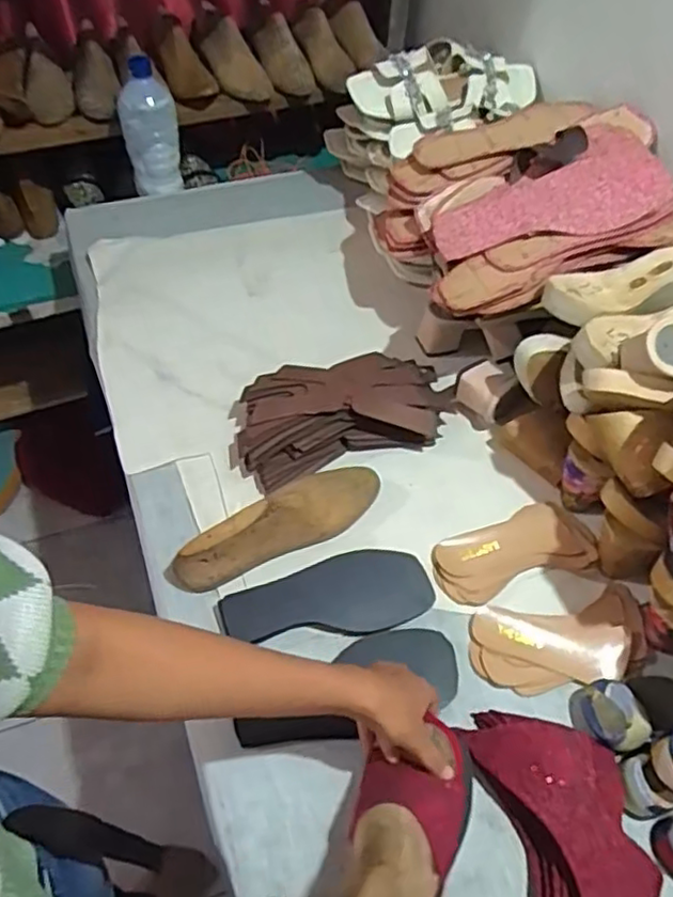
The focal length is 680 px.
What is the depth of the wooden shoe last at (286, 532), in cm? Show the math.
Edges: (166, 573), (379, 480)
True span ≈ 24.9 cm
Apparent span = √((379 - 166)² + (573 - 480)²) = 232 px
Distance = focal length · true span / apparent span = 680 · 24.9 / 232 = 73.0 cm
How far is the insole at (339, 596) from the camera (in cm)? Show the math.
Edges: (221, 623), (428, 578)
True span ≈ 21.9 cm
Apparent span = √((428 - 221)² + (623 - 578)²) = 212 px
Distance = focal length · true span / apparent span = 680 · 21.9 / 212 = 70.2 cm
